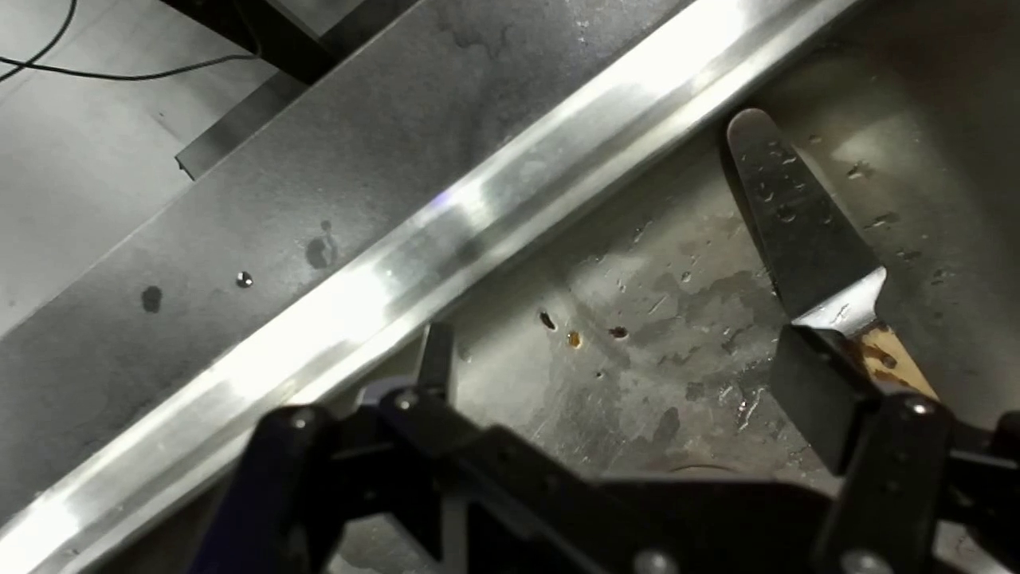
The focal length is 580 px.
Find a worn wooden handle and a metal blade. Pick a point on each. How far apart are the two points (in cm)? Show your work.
Worn wooden handle: pixel (890, 365), depth ≈ 33.4 cm
Metal blade: pixel (826, 272), depth ≈ 33.9 cm
Difference across the image ≈ 6.3 cm
Depth difference = 33.9 - 33.4 = 0.5 cm
Distance = √(difference across the image² + depth difference²) = √(6.3² + 0.5²) = 6.3 cm
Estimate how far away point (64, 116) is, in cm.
107.4
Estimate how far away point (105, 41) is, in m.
1.05
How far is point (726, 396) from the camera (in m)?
0.36
